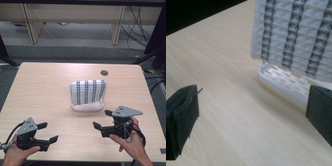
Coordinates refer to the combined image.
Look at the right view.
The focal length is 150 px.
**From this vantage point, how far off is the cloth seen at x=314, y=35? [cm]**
18.3 cm

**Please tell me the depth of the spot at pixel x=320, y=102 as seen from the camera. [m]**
0.088 m

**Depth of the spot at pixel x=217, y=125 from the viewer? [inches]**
10.0 in

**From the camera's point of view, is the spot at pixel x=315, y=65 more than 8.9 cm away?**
yes

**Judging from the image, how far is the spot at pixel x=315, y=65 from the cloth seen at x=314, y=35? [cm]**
4.3 cm

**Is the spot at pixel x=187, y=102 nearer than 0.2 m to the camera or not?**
yes

